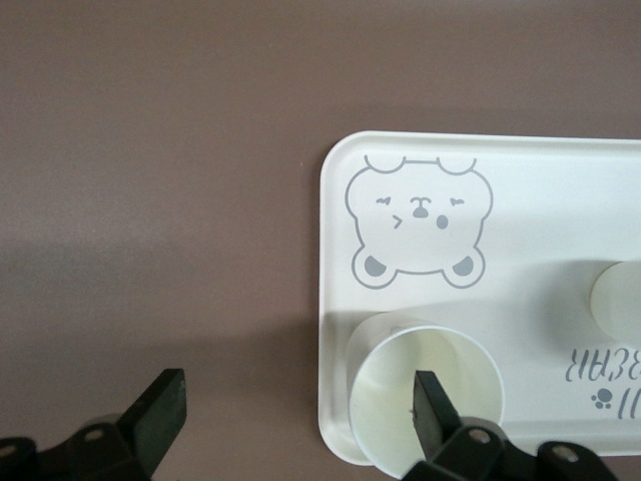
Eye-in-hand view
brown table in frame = Y
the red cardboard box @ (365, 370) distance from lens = No red cardboard box visible
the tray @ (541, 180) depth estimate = 27.4 cm
